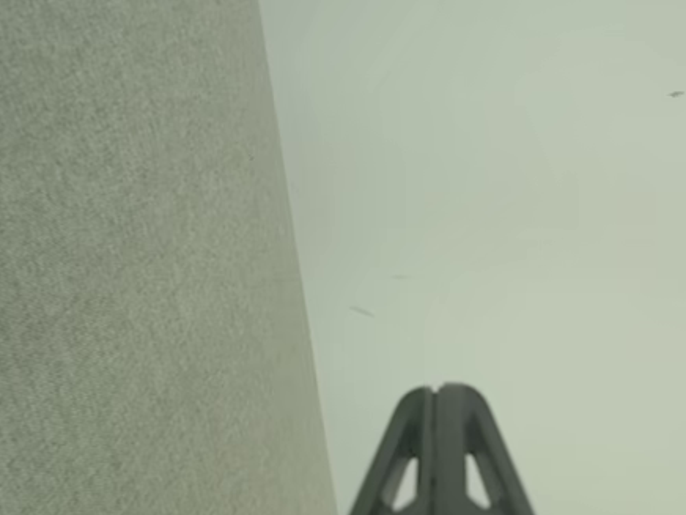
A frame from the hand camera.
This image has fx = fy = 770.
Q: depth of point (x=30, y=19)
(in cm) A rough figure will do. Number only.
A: 24
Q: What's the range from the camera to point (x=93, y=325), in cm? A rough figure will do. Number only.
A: 26
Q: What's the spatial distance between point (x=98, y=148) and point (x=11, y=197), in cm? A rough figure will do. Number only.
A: 5
